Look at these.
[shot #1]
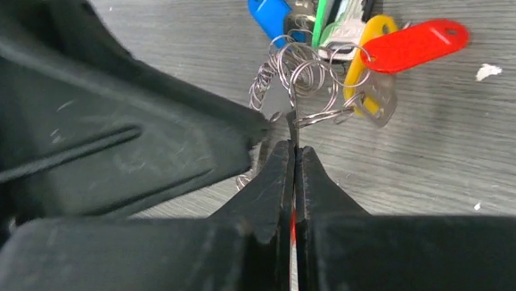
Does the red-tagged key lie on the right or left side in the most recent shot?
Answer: right
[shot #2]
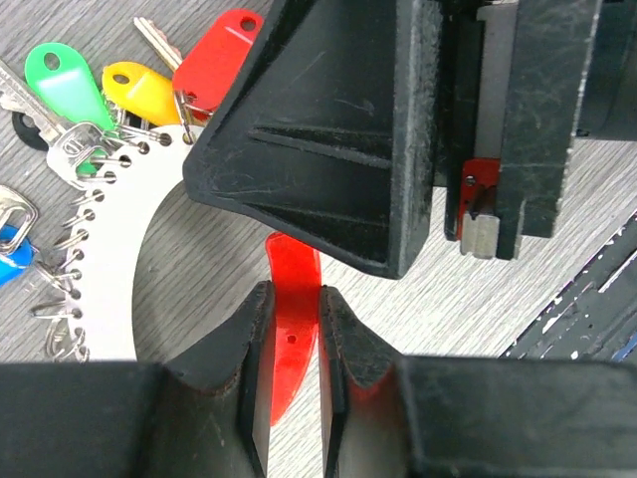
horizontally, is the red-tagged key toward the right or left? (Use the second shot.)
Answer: left
